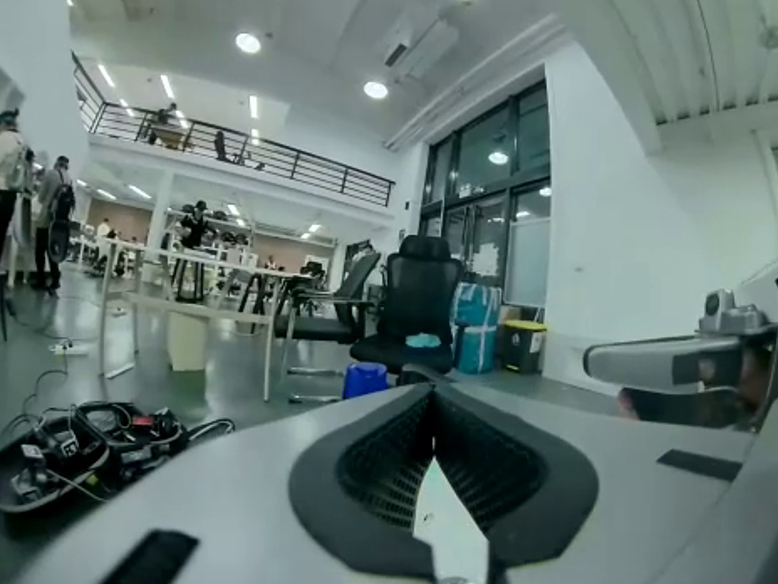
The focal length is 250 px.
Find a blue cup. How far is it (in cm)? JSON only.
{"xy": [368, 380], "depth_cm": 28.7}
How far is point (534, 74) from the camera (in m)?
3.43
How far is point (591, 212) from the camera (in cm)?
245.5
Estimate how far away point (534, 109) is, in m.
3.74
